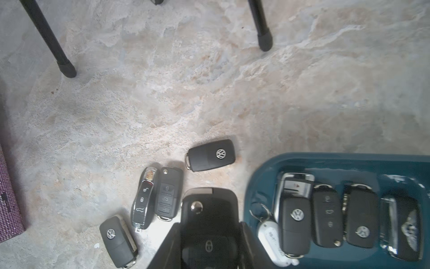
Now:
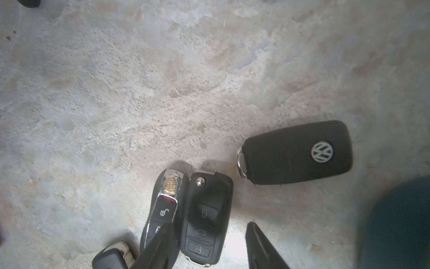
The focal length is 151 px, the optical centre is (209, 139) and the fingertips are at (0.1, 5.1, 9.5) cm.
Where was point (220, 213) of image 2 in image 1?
[176, 187]
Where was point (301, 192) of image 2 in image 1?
[219, 176]
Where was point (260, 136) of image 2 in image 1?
[194, 147]
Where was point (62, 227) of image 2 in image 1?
[77, 210]
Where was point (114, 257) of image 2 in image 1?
[115, 221]
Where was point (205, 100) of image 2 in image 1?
[169, 129]
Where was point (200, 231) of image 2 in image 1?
[165, 198]
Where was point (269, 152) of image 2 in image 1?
[198, 154]
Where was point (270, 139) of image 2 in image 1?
[199, 149]
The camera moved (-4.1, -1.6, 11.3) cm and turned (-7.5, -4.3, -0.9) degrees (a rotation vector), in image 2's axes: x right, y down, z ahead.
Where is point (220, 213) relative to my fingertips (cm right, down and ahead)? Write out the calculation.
Same point in image 1: (176, 187)
Lens distortion: small
Corrected for the turn = (176, 187) rotated by (7.5, 4.3, 0.9) degrees = (188, 165)
Shift in y = 165 − 213 = -48 px
Pixels from centre = 165 − 139 = 26 px
Depth = (focal length × move down − pixels from centre × move ahead) / shift = (151 × (-1.6) − 26 × 11.3) / (-48) = (-241.6 − 293.8) / (-48) = -535.4 / (-48) = 11.2 cm
Right of the camera ≈ 0.8 cm
Down from the camera ≈ 5.1 cm
Offset = (right, down, depth) − fingertips = (0.8, 5.1, 11.2) − (0.1, 5.1, 9.5) = (0.7, 0.0, 1.7) cm
Would closing now pinch that exact spot? maybe
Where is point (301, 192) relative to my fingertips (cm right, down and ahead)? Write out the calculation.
Same point in image 1: (219, 176)
Lens distortion: small
Corrected for the turn = (219, 176) rotated by (7.5, 4.3, 0.9) degrees = (230, 156)
Shift in x = 230 − 301 = -71 px
Pixels from centre = 230 − 209 = 21 px
Depth = (focal length × move right − pixels from centre × move ahead) / shift = (151 × (-4.1) − 21 × 11.3) / (-71) = (-619.1 − 237.3) / (-71) = -856.4 / (-71) = 12.1 cm
Right of the camera ≈ 7.4 cm
Down from the camera ≈ 3.9 cm
Offset = (right, down, depth) − fingertips = (7.4, 3.9, 12.1) − (0.1, 5.1, 9.5) = (7.3, -1.2, 2.6) cm
Would closing now pinch that exact spot? no
